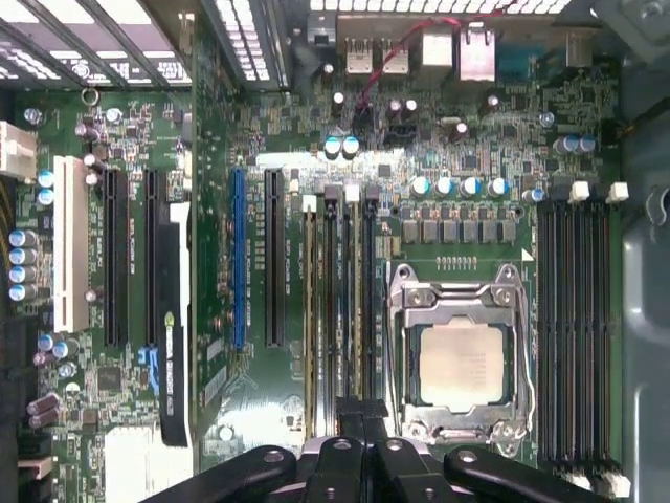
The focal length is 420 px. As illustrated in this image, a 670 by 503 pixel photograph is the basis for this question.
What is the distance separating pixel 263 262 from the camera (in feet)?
0.713

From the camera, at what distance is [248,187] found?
0.713 feet

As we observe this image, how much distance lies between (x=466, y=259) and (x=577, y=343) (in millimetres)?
75

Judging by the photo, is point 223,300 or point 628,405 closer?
point 223,300

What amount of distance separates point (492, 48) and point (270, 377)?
19.4 centimetres

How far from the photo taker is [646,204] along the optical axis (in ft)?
0.681

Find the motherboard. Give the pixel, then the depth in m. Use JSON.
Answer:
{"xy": [461, 169], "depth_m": 0.220}

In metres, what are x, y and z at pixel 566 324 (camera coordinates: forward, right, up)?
(0.217, 0.123, -0.035)

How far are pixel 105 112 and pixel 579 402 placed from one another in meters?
0.293

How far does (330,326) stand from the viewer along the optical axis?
8.49 inches

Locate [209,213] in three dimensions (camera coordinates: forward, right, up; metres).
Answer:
(0.162, -0.048, 0.017)

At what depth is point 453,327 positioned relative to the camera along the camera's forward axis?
213mm

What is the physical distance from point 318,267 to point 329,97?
90 mm

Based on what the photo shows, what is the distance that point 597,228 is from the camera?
0.218m

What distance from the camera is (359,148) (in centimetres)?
21.9

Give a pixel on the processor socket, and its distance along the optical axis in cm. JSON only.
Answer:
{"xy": [459, 362], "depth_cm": 21.2}

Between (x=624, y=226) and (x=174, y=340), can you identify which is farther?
(x=624, y=226)

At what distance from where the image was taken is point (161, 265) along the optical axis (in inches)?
5.79

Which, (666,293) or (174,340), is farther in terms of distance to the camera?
(666,293)
